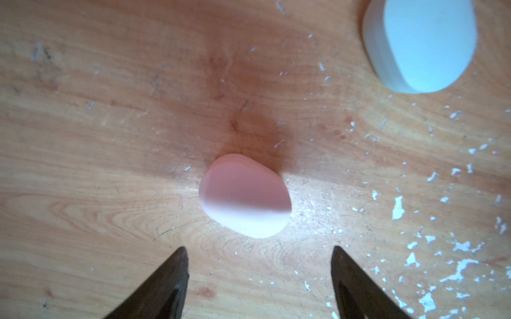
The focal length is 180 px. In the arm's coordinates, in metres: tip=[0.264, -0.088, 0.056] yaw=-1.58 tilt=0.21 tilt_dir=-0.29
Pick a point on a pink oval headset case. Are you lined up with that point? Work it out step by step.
Pink oval headset case: at (245, 196)
Spot straight below the gripper: (256, 232)
Error right in the picture ≈ -0.007 m
Error up in the picture ≈ 0.023 m
Picture right, in the arm's axes = (cos(yaw), sin(yaw)) = (cos(-1.58), sin(-1.58)) = (-0.009, -1.000)
Picture up, in the arm's axes = (-sin(yaw), cos(yaw)) = (1.000, -0.009)
Move = error right · picture right + error up · picture up = -0.007 · (-0.009, -1.000) + 0.023 · (1.000, -0.009) = (0.023, 0.007) m
Goal = tip + move = (0.264, -0.088) + (0.023, 0.007) = (0.287, -0.081) m
Distance to move = √(0.023² + 0.007²) = 0.024 m
Lined up (within 0.02 m)? 0.024 ≥ 0.02, so no
